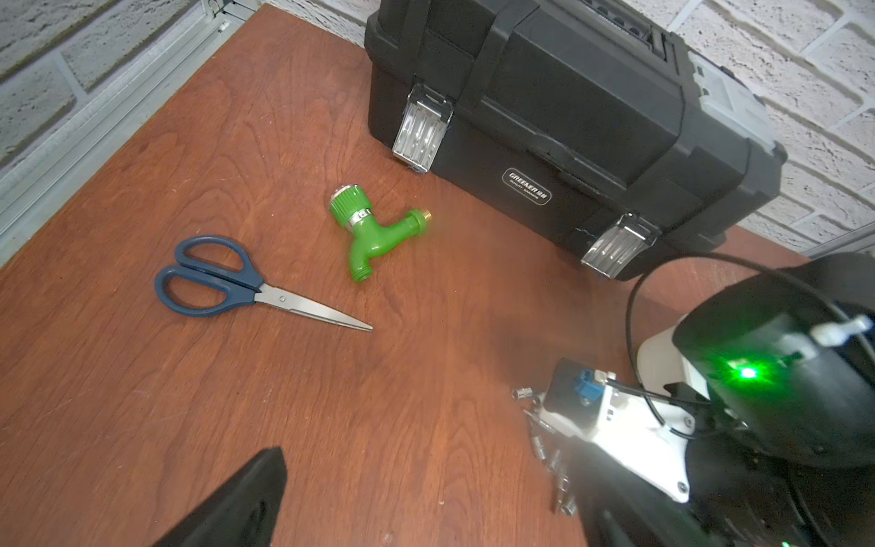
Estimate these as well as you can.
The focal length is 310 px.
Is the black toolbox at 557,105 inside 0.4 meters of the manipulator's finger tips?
Yes.

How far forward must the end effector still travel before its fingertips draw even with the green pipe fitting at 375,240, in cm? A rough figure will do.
Roughly 22 centimeters.

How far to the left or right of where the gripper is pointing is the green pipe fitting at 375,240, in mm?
Left: 54 millimeters.

